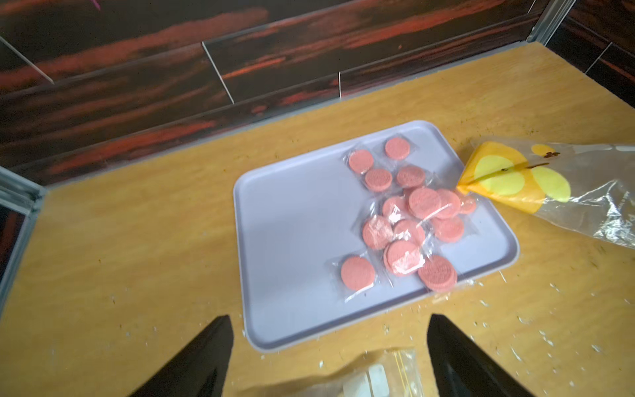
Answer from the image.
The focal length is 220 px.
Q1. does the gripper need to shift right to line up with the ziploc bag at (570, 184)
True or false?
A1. True

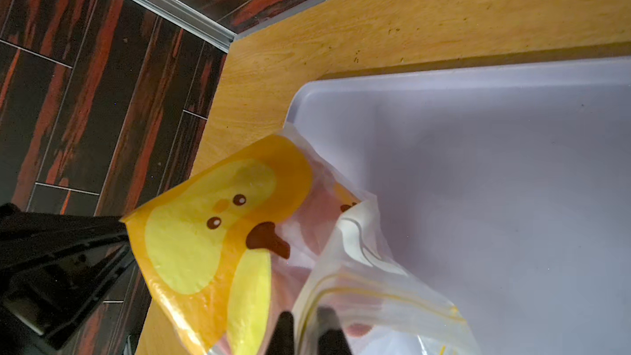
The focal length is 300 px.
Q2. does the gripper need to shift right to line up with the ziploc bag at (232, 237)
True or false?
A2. False

